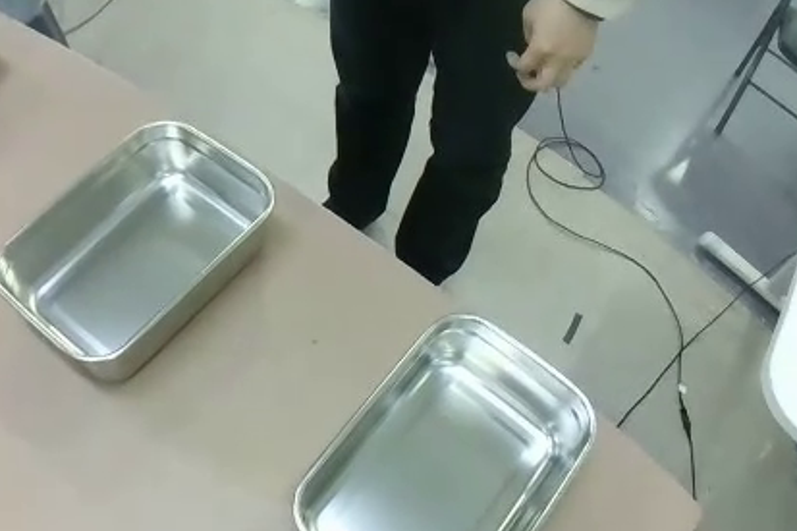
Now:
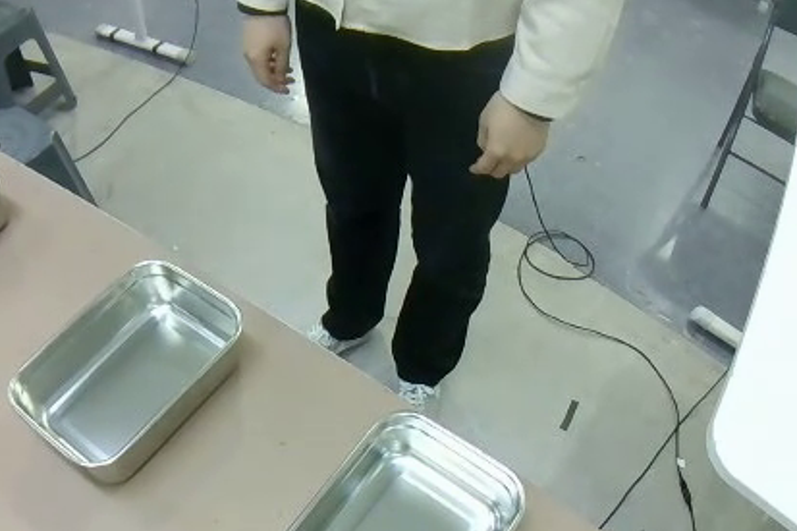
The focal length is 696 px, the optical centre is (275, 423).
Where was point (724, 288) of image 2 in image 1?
[734, 217]
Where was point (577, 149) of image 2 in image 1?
[593, 59]
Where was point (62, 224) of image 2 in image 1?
[59, 83]
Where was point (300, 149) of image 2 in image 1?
[303, 32]
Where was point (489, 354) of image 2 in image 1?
[493, 257]
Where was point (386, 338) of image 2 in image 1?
[389, 233]
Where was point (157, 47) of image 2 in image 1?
out of view
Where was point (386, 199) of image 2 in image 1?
[403, 86]
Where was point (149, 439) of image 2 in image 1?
[160, 330]
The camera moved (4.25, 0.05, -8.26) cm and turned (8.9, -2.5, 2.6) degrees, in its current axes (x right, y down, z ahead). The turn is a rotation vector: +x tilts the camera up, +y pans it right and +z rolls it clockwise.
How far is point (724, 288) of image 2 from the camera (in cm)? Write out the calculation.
Same point in image 1: (734, 217)
Lens distortion: too large to triangulate
Depth ≈ 173.2 cm
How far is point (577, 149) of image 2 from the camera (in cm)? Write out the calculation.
Same point in image 1: (593, 59)
Lens distortion: too large to triangulate
Depth ≈ 202.9 cm
